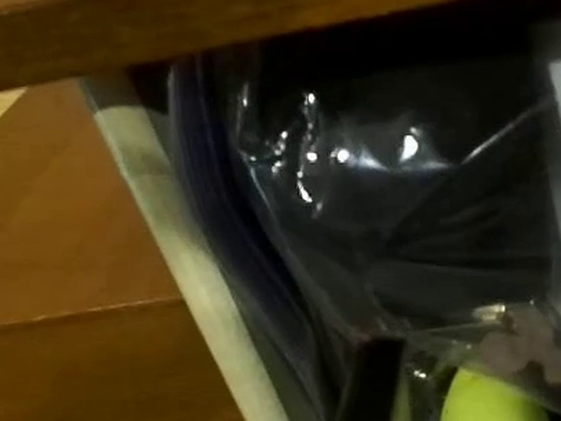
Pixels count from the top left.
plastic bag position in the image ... (414, 158)
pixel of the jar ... Not in view.
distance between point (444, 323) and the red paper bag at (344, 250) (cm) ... Not in this picture.
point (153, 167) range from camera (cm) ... 24
